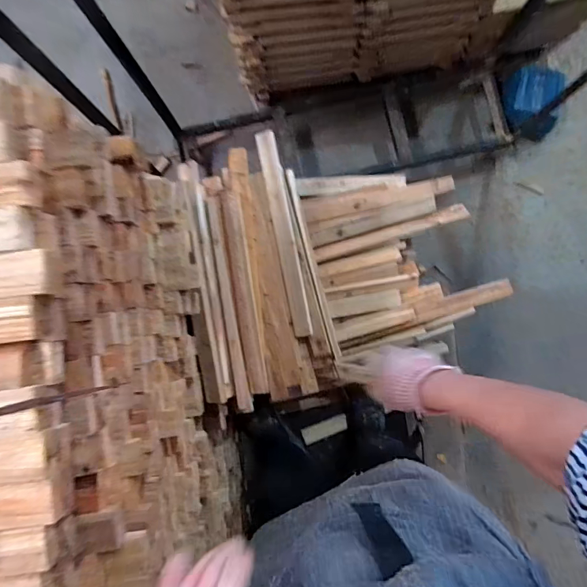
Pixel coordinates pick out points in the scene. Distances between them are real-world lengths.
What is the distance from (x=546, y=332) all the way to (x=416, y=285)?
1.483m

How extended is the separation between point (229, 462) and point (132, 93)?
6.132 feet

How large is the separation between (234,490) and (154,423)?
0.736 m

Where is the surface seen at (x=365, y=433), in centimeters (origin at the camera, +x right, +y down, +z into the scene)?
(22.0, 42.6, 120.5)

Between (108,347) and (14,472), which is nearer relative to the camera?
(14,472)

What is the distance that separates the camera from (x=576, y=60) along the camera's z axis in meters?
2.026

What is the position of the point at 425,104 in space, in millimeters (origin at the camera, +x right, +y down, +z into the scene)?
(686, -983, 2065)

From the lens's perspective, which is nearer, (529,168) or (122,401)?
(122,401)

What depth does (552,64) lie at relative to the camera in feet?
6.579

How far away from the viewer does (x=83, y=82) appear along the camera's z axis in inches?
82.21

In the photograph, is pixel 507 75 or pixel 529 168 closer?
pixel 507 75

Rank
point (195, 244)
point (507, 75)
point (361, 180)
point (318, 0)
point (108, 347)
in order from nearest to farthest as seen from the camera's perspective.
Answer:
point (108, 347) → point (195, 244) → point (361, 180) → point (318, 0) → point (507, 75)

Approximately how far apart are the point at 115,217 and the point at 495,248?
2012 millimetres

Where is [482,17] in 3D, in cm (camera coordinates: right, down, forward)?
(74.7, -108.8, 156.6)

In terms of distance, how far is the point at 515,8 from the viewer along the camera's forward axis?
1518 millimetres

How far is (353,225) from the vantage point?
41.84 inches

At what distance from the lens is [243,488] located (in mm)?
1260

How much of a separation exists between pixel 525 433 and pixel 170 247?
599 millimetres

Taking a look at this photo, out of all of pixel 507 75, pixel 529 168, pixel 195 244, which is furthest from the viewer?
pixel 529 168

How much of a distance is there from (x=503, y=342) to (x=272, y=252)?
66.75 inches

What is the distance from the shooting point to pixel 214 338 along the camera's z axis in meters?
0.892

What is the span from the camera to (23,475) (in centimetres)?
36.9

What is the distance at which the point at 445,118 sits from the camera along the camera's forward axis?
84.19 inches
